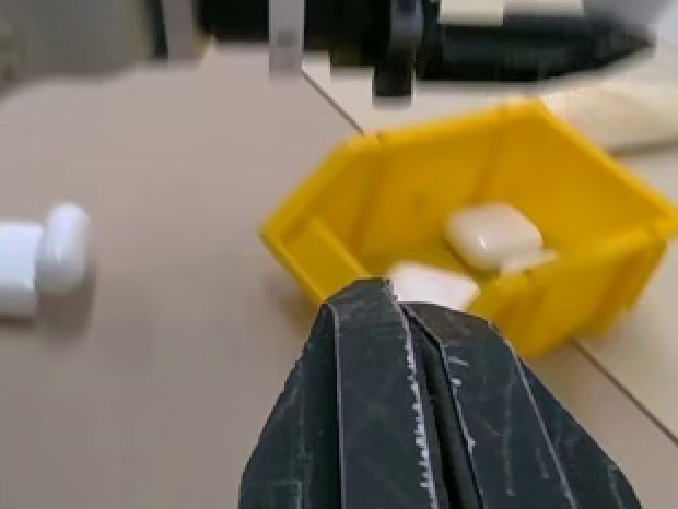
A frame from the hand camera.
Work out whether pixel <370, 22> or the bin at <565, 280> is the more distant one.
1: pixel <370, 22> 2: the bin at <565, 280>
2
Is it the case that pixel <326, 127> is closer to the camera than pixel <491, 221>?
1: No 2: Yes
1
Report the depth value at pixel <576, 311>.
1: 212 millimeters 2: 397 millimeters 3: 743 millimeters
2
Report the point-to-point distance between the bin at <565, 280> and pixel <202, 287>.
1: 799 millimeters 2: 76 millimeters 3: 364 millimeters 4: 166 millimeters
4
quick q: pixel <353, 271> under 280 millimeters from the cam?
1: No 2: Yes
1
Straight-line distance, pixel <353, 271> to pixel <491, 221>?
1: 122 millimeters 2: 77 millimeters
1
